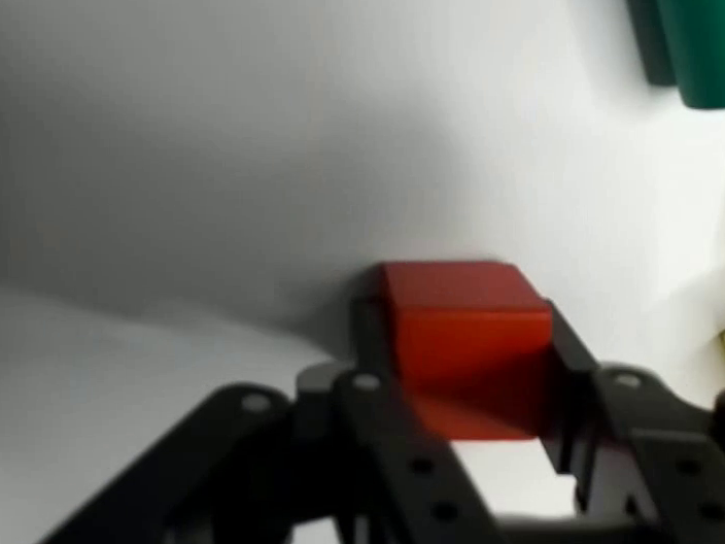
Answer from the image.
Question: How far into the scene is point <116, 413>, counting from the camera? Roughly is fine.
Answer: I'd estimate 7 inches.

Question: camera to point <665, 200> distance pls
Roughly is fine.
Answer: About 7 inches.

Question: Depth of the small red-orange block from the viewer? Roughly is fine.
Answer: It's roughly 6 inches from the lens.

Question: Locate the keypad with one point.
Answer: I can't see the keypad here.

